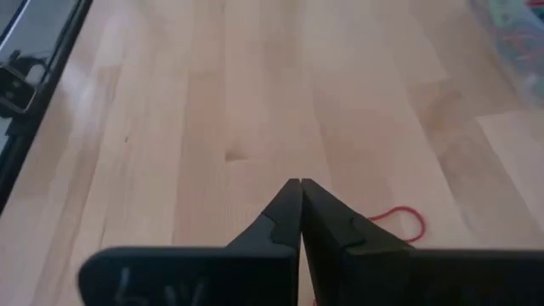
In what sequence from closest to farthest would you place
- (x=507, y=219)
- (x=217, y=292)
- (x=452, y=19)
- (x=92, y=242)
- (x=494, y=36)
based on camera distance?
(x=217, y=292) → (x=507, y=219) → (x=92, y=242) → (x=494, y=36) → (x=452, y=19)

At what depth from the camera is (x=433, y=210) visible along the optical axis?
8.45 inches

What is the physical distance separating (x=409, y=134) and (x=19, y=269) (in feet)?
1.196

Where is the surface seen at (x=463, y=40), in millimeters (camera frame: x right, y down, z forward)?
(214, -123, 302)

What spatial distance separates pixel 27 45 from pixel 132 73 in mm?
213

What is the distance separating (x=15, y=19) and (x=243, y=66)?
1.452ft

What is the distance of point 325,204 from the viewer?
0.082 m

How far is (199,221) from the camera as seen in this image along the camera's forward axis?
9.34 inches

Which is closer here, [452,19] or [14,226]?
[14,226]

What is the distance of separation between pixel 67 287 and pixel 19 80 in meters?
0.256

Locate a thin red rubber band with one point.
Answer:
(400,222)

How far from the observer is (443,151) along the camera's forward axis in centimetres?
23.9

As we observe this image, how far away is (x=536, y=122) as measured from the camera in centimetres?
24.0

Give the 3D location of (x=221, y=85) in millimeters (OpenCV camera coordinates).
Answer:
(-56, -77, 318)

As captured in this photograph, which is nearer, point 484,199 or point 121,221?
point 484,199

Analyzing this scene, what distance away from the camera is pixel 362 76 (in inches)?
11.65

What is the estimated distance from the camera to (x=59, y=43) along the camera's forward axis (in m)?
0.407

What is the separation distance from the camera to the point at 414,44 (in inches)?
12.18
